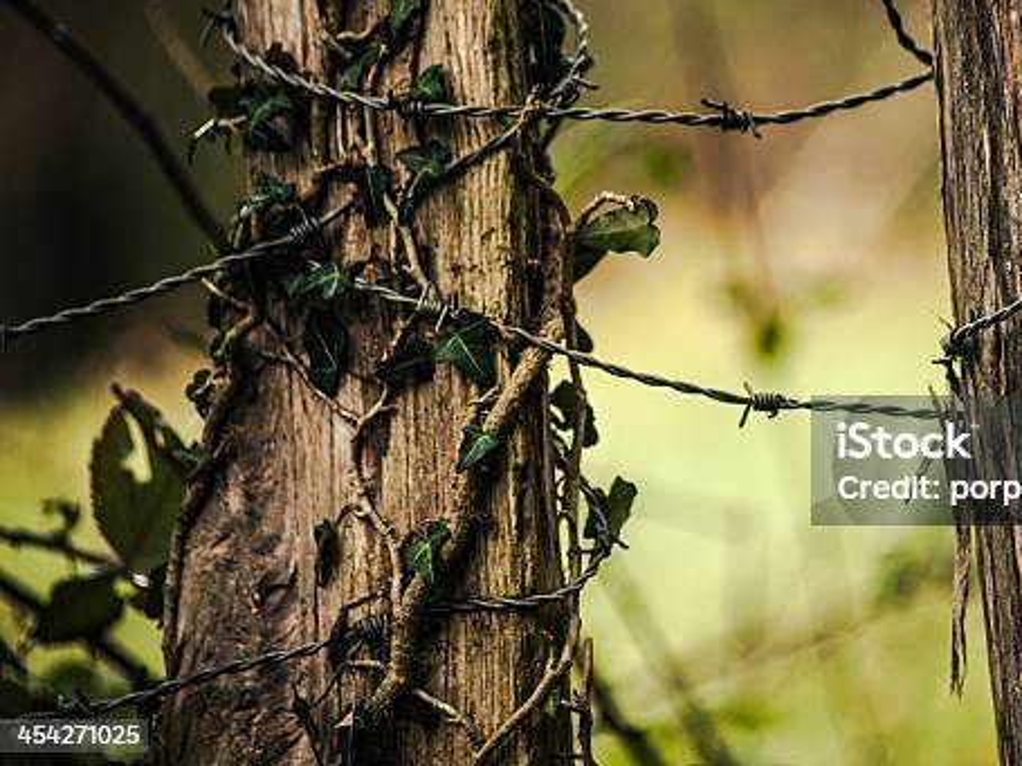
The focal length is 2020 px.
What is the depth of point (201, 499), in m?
0.910
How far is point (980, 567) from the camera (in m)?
0.824
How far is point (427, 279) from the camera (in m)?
0.862
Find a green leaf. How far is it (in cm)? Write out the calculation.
Pixel: (135, 497)
Endpoints: (131, 391), (142, 573)
Apparent size = √((142 - 131)² + (573 - 391)²) = 182 px
Real size ≈ 10.0 cm
Depth = focal length · real size / apparent size = 2020 · 10.0 / 182 = 111.0 cm
